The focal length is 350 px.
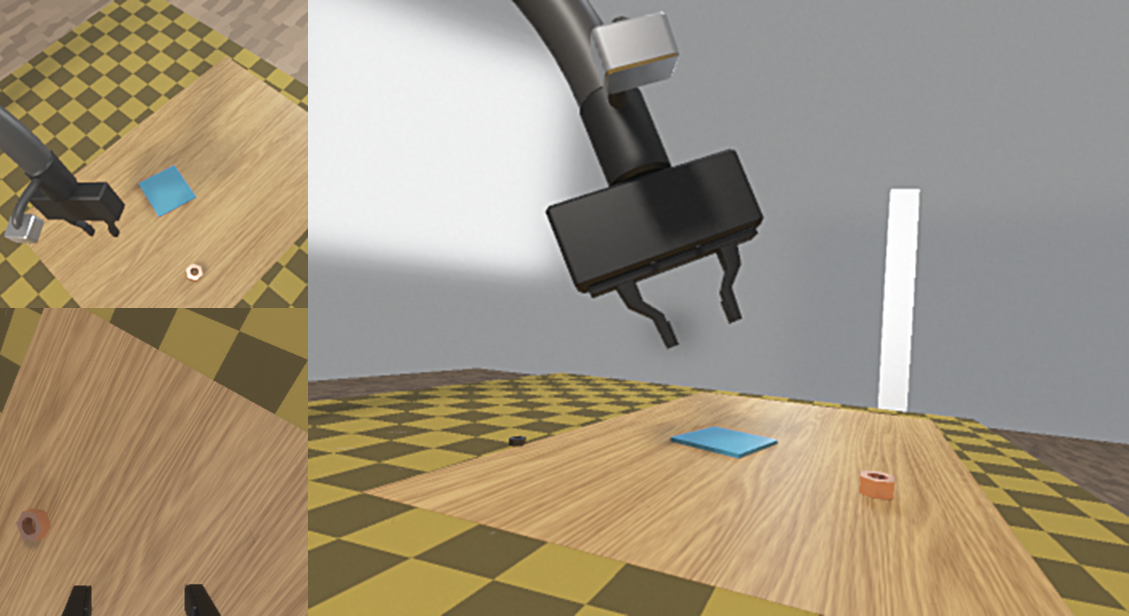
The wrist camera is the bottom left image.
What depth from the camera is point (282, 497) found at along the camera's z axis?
24.3 cm

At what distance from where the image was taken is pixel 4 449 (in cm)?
32.6

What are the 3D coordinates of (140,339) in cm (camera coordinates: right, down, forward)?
(-1.1, -9.2, 27.1)

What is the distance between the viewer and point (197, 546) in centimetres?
26.5

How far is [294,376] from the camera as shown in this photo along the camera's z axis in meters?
0.236

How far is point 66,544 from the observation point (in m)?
0.308

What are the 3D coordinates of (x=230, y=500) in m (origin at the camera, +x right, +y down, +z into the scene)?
(0.053, 0.028, 0.255)

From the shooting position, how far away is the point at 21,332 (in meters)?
0.310

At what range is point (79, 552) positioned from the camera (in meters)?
0.304

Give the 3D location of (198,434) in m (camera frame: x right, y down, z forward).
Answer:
(0.031, -0.019, 0.260)

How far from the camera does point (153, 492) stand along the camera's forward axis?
275mm

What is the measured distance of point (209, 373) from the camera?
0.255 metres
